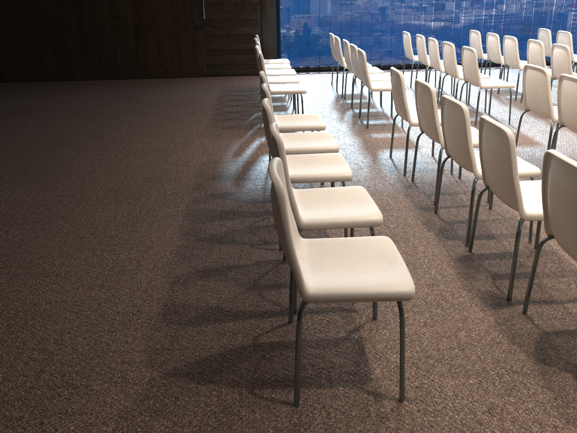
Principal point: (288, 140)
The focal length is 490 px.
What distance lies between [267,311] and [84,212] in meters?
1.87

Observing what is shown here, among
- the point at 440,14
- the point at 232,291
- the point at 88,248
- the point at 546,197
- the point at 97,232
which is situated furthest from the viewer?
the point at 440,14

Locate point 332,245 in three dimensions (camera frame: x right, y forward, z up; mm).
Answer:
(192, 2173, -463)

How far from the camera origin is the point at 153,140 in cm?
548

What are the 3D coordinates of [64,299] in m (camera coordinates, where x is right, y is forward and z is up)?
(-1.19, 2.62, -0.84)

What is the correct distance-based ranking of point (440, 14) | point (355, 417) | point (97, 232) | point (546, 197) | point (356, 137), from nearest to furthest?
point (355, 417) → point (546, 197) → point (97, 232) → point (356, 137) → point (440, 14)

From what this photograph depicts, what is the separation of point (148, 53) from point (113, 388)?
8048 millimetres

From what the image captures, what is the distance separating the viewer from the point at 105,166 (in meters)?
4.65

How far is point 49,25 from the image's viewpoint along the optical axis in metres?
9.10

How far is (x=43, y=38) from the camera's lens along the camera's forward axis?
916cm

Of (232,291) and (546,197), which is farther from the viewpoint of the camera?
(232,291)

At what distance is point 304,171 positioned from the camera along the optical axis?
3099 millimetres

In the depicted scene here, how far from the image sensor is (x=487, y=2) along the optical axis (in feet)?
32.0

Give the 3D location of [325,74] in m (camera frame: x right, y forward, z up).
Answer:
(0.73, 9.63, 1.28)

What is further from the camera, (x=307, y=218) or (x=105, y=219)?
(x=105, y=219)

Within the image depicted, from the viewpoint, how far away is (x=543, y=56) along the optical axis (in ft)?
20.9

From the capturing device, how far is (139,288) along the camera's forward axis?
2704 mm

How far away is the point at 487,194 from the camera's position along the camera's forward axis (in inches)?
152

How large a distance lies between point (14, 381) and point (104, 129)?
4.19 metres

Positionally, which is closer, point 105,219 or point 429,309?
point 429,309

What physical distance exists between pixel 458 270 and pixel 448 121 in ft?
2.97

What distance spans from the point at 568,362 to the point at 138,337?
191 cm

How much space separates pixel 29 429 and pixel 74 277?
3.48 feet
